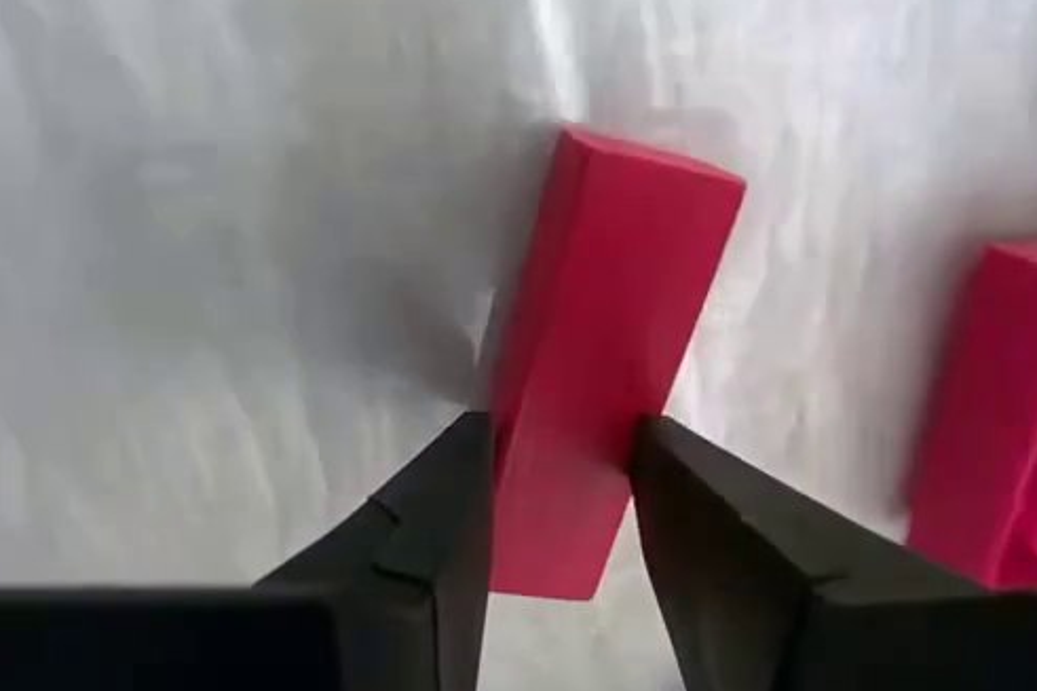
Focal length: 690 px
Operator: What's the grasp width for the long red block? A rough figure will do.
Robot: around 0.03 m
